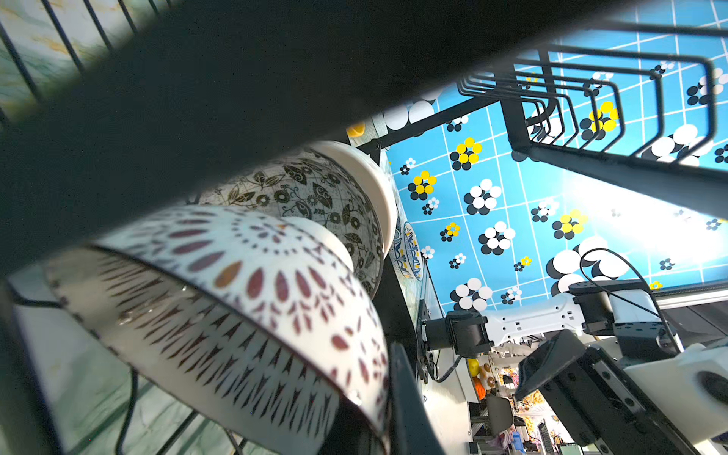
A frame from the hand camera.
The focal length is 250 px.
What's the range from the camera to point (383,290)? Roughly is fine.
Approx. 350 millimeters
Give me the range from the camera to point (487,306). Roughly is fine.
Approx. 890 millimeters
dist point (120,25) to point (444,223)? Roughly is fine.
Approx. 802 millimeters
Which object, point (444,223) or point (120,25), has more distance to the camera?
Point (444,223)
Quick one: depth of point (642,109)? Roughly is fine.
Approx. 650 millimeters
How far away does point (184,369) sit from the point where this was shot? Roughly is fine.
Approx. 109 millimeters
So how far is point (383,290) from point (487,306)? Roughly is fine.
Approx. 691 millimeters
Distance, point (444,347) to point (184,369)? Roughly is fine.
Approx. 581 millimeters
